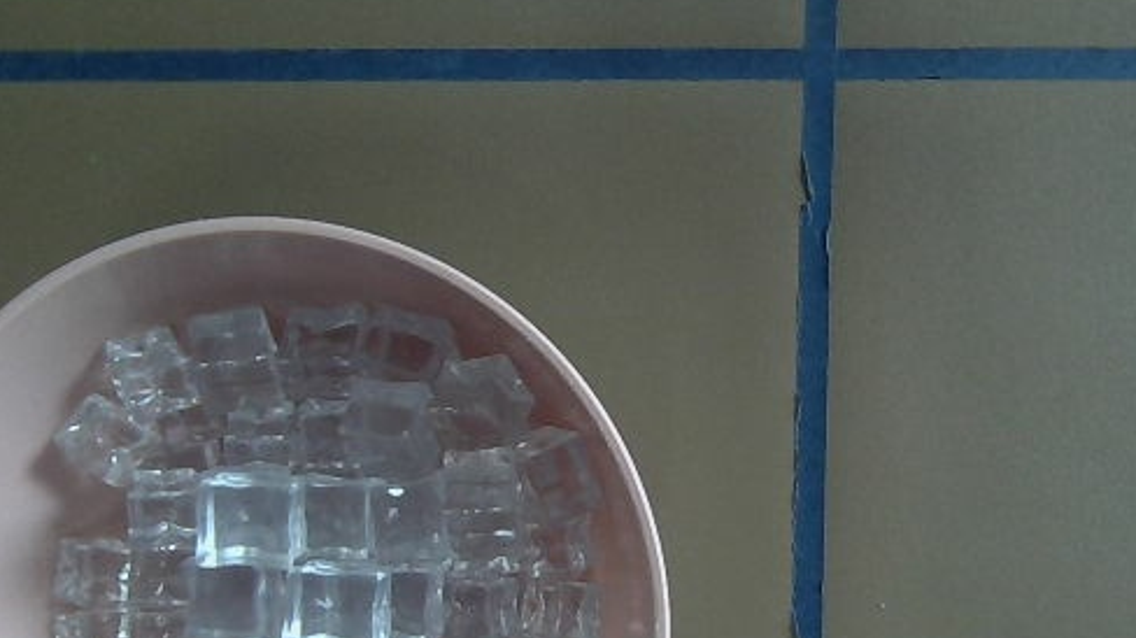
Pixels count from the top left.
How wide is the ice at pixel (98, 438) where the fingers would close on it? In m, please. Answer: About 0.022 m
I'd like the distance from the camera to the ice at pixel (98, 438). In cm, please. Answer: About 30.8 cm
